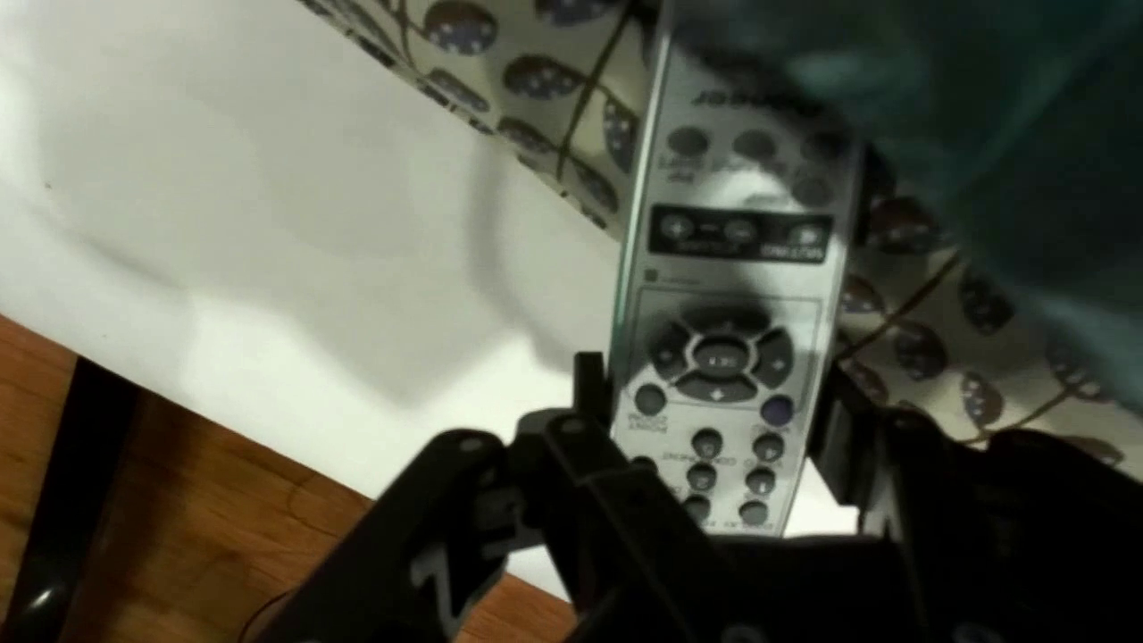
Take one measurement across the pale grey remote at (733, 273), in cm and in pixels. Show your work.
True size: about 4.5 cm
Edges: (621, 255), (839, 291)
Size in pixels = sqrt((839 - 621)^2 + (291 - 255)^2) = 221 px
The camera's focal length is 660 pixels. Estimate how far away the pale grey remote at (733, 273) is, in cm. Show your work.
Distance = focal length * true size / size in pixels = 660 * 4.5 / 221 = 13.4 cm
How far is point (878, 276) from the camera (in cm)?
14.1
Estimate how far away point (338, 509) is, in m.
1.02
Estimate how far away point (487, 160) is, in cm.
27.1
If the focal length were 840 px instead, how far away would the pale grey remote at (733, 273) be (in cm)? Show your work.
Distance = focal length * true size / size in pixels = 840 * 4.5 / 221 = 17.1 cm
